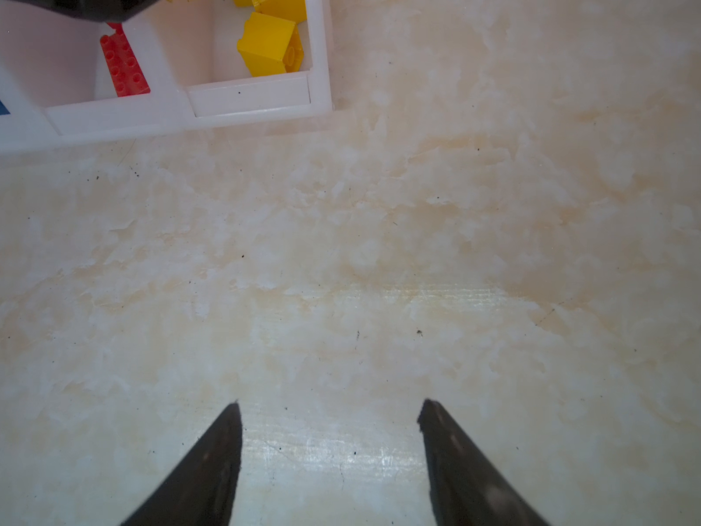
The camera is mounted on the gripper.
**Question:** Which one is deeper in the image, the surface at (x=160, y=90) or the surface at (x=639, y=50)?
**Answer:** surface at (x=639, y=50)

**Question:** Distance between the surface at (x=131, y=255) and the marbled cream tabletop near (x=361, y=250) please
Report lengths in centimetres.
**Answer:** 20.0

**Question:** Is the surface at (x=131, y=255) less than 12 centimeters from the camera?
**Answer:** nope

